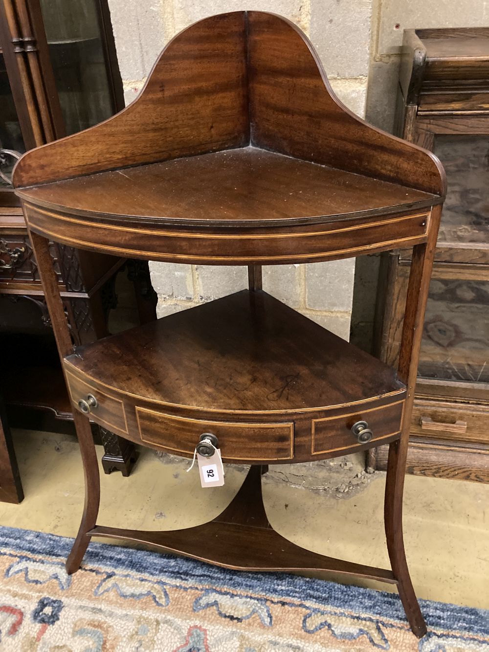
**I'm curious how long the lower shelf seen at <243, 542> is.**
about 0.57 metres

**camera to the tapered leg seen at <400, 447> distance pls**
about 1.37 metres

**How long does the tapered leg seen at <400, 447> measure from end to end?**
about 0.67 metres

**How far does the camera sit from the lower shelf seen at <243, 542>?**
about 1.59 metres

